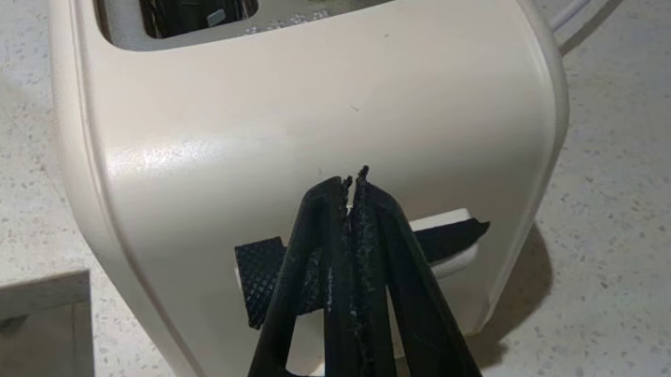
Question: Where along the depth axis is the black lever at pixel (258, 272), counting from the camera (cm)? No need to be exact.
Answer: 15 cm.

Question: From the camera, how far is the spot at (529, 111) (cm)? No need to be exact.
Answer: 15 cm.

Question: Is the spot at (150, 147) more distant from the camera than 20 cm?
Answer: No.

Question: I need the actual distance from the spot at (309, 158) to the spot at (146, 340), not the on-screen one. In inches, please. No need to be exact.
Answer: 6 in.

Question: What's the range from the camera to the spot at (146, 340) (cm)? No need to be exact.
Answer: 25 cm.

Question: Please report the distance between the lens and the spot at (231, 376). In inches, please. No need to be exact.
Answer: 8 in.

